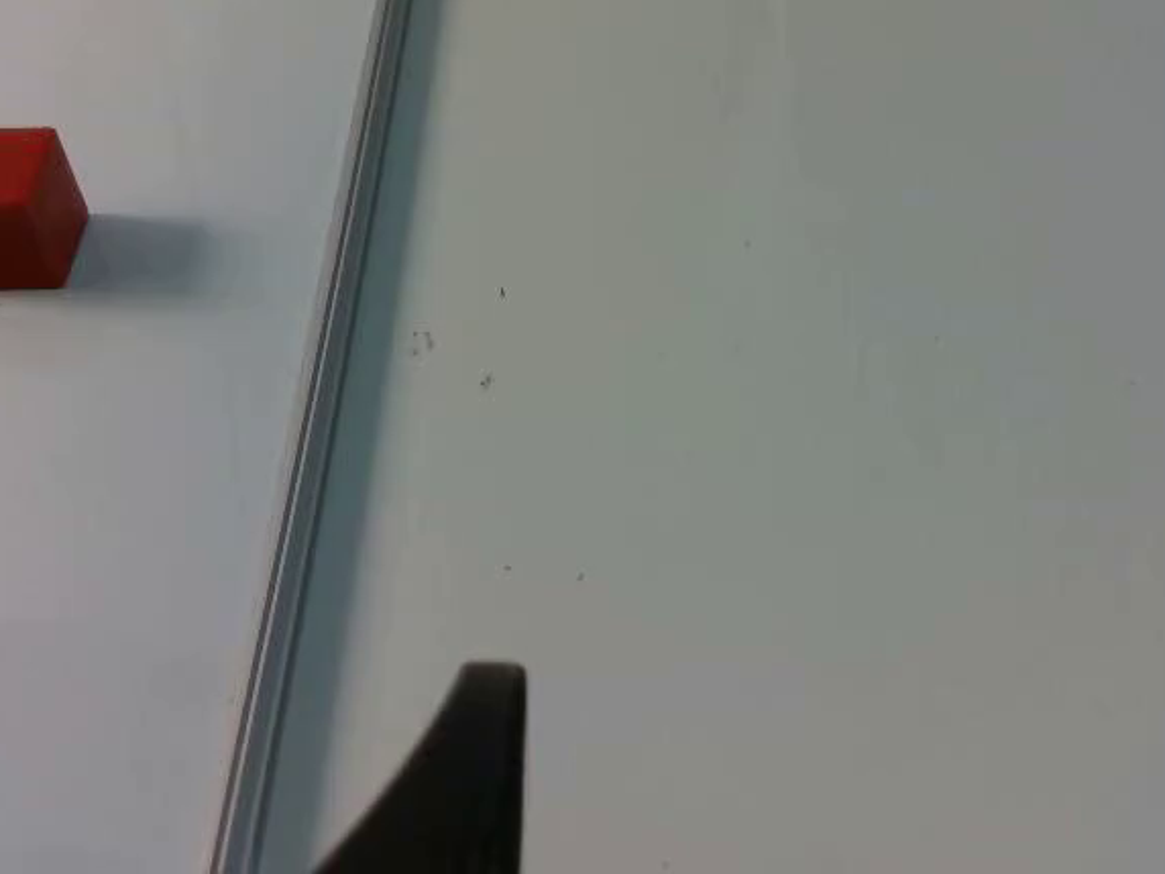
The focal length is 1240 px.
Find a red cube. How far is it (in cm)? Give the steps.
Location: (5, 206)
Endpoints: (7, 129), (7, 290)
Size in the image = 290 - 129 = 161 px
Actual size ≈ 6.9 cm
Depth = focal length * actual size / size in the image = 1240 * 6.9 / 161 = 53.1 cm
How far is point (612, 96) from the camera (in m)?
0.653
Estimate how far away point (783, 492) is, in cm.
48.2
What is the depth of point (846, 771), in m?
0.407
